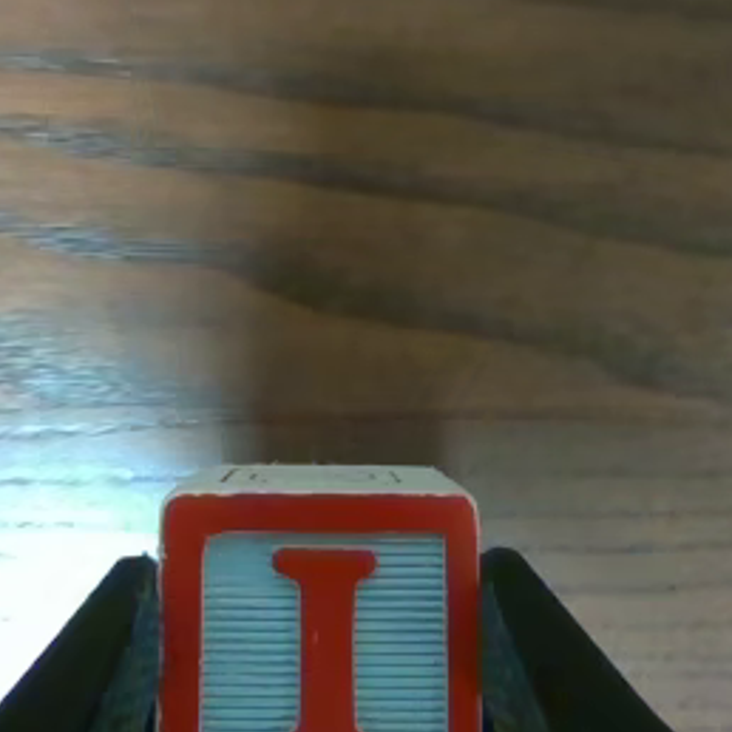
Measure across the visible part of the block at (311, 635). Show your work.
Real size ≈ 2.7 cm
Opposite edges: (163, 635), (478, 635)
Apparent size = 478 − 163 = 315 px
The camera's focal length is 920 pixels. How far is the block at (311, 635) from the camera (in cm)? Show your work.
Distance from the camera = focal length × real size / apparent size = 920 × 2.7 / 315 = 7.9 cm
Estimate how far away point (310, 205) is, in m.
0.13
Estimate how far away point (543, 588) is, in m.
0.08
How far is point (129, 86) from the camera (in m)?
0.13
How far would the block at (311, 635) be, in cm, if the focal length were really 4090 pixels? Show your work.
Distance from the camera = focal length × real size / apparent size = 4090 × 2.7 / 315 = 35.1 cm
